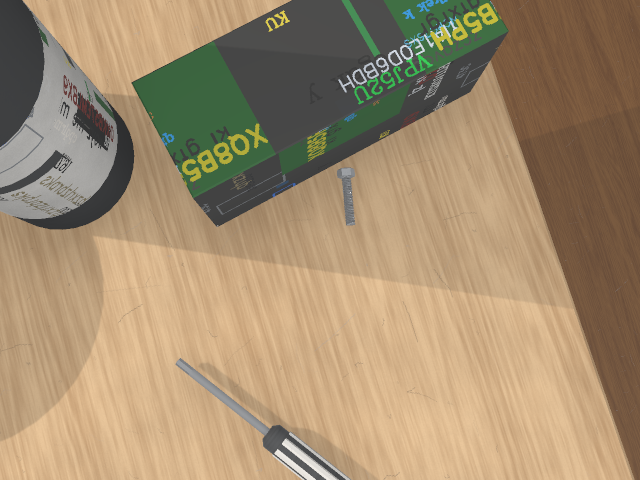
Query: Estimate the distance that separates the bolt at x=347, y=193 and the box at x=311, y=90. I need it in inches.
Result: 3.8
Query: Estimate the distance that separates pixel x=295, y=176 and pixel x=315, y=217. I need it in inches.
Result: 1.3
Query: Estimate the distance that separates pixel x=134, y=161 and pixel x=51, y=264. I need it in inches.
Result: 3.1
